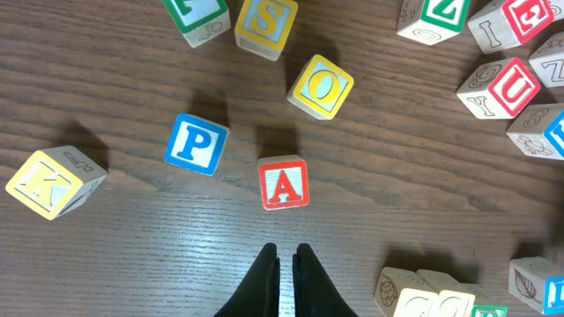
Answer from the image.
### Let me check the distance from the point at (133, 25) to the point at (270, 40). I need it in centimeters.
9.2 cm

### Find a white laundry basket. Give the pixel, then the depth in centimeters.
I can't see the white laundry basket here.

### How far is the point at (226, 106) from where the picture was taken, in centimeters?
19.7 cm

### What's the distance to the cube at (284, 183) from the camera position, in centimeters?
17.8 cm

